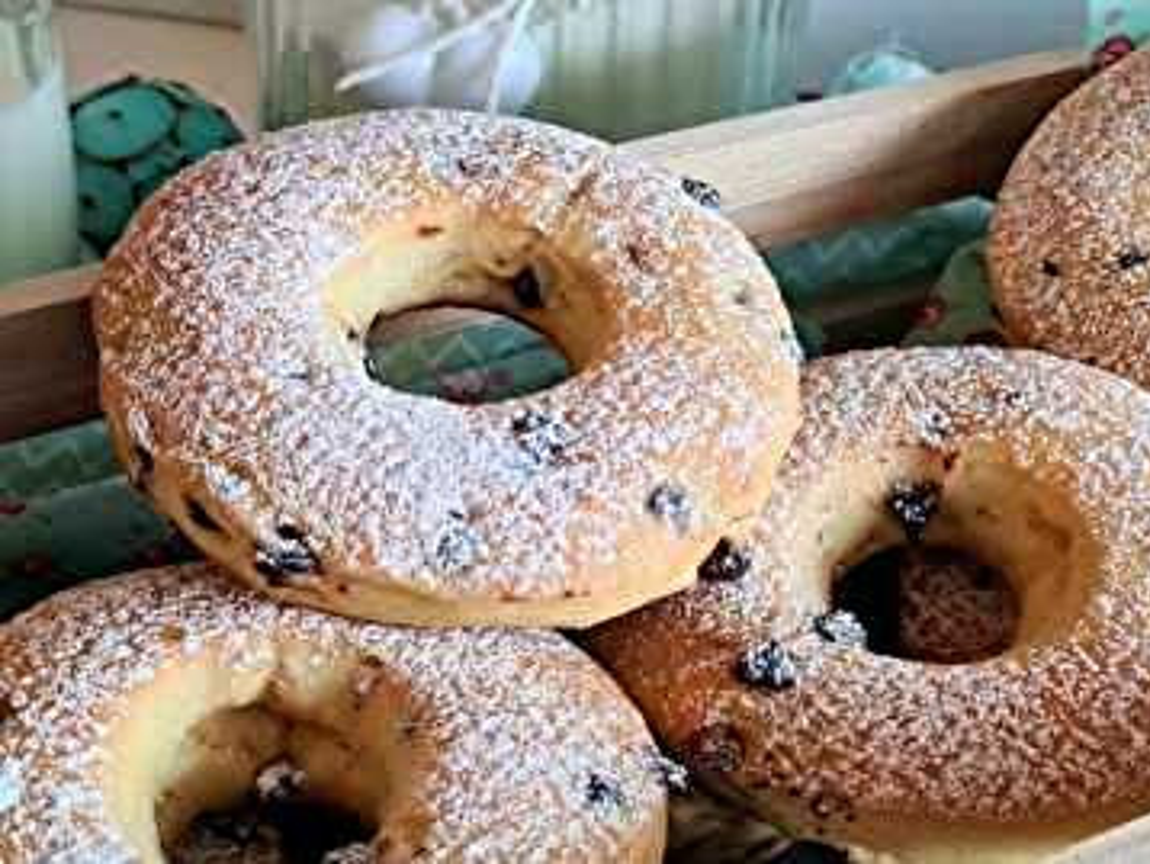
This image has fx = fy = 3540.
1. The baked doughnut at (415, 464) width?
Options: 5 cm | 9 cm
9 cm
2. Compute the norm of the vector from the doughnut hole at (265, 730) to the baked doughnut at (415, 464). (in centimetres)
4 cm
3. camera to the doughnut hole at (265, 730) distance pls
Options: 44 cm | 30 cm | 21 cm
44 cm
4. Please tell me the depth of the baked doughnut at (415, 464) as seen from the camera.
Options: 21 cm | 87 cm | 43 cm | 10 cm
43 cm
